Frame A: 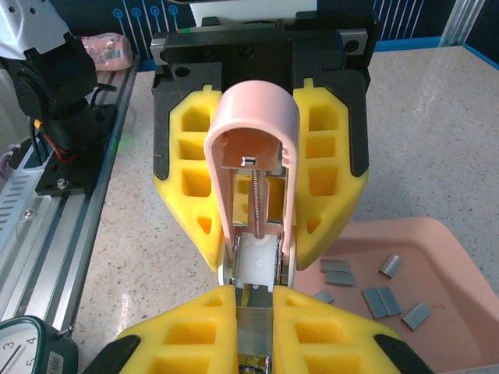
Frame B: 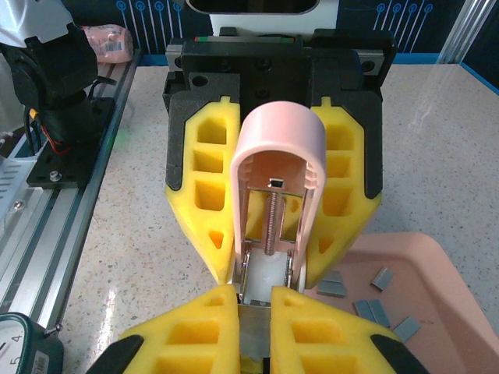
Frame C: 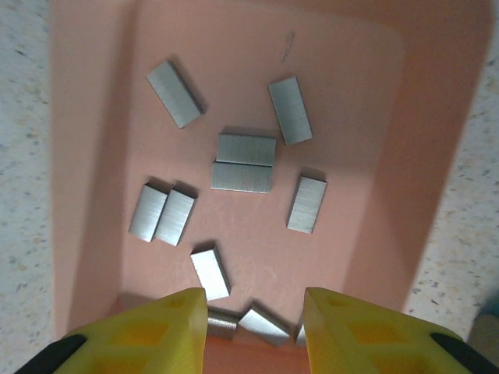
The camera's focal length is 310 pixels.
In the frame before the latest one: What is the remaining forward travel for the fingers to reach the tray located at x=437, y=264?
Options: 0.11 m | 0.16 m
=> 0.16 m
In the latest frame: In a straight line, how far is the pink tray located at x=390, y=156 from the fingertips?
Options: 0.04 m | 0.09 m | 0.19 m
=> 0.09 m
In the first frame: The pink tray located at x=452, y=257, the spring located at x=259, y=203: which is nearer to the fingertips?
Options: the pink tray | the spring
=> the spring
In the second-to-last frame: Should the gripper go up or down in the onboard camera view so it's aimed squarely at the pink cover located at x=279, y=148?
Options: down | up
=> up
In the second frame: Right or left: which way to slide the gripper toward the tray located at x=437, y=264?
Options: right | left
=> right
